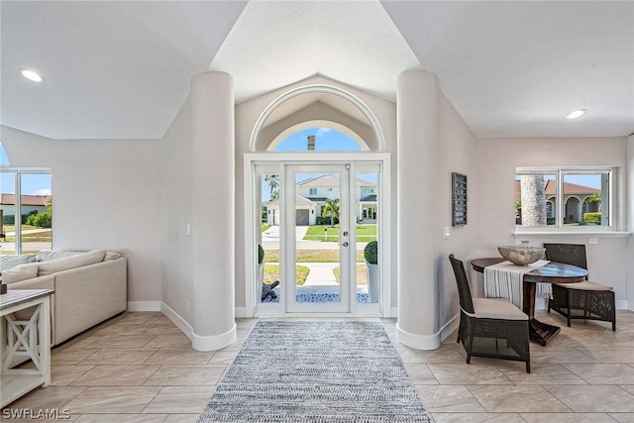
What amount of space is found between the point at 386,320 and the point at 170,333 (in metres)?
2.51

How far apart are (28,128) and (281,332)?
4.03 m

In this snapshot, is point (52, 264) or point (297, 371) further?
point (52, 264)

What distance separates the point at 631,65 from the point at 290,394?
405cm

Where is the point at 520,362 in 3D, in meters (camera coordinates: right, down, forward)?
(1.79, 1.33, 2.79)

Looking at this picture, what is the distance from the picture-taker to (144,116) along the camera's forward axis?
12.2 feet

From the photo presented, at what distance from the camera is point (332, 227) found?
4.14 meters

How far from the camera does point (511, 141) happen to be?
4.23 metres

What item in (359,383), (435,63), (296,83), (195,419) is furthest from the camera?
(296,83)

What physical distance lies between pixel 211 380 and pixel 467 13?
352cm

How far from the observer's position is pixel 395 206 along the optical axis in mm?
3920

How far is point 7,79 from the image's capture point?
295 centimetres

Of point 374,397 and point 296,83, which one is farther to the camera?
point 296,83

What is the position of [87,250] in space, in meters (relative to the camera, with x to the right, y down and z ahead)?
(-3.09, 0.52, 4.27)

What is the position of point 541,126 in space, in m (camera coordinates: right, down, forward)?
(2.80, -1.06, 3.95)

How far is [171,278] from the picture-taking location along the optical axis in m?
3.92

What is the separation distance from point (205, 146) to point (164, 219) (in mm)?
1520

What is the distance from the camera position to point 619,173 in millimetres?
4273

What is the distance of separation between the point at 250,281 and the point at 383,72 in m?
2.91

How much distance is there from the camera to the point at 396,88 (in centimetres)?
343

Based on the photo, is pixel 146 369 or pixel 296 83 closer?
pixel 146 369

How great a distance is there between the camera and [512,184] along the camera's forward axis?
4.25 meters

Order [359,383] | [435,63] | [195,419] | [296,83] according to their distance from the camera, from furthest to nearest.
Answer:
[296,83] > [435,63] > [359,383] > [195,419]
